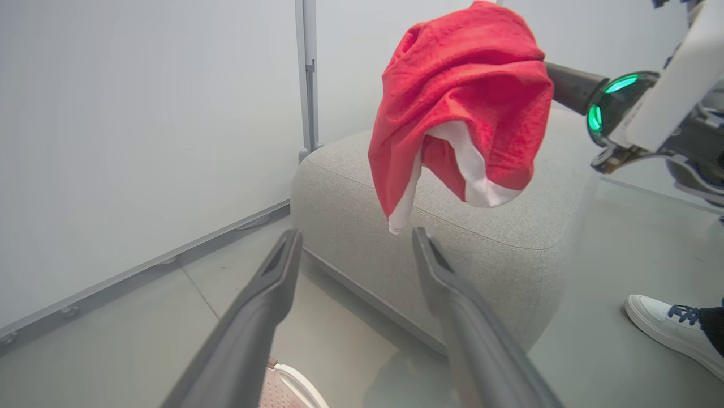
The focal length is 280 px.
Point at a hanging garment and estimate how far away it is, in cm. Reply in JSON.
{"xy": [464, 85], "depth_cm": 16.1}
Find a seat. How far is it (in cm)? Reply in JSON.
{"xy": [509, 221], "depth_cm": 39.5}
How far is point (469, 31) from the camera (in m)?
0.17
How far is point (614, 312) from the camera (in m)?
0.67
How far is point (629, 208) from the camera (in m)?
1.11
